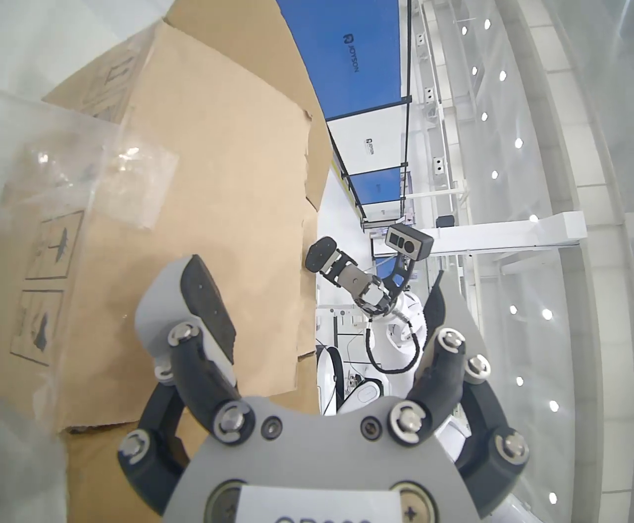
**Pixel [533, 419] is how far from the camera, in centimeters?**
617.5 centimeters

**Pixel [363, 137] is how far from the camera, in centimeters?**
326.8 centimeters

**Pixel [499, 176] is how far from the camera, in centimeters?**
735.7 centimeters

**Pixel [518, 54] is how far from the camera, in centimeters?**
604.9 centimeters

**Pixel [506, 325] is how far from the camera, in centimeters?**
752.5 centimeters

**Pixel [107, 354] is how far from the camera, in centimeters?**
10.9 centimeters

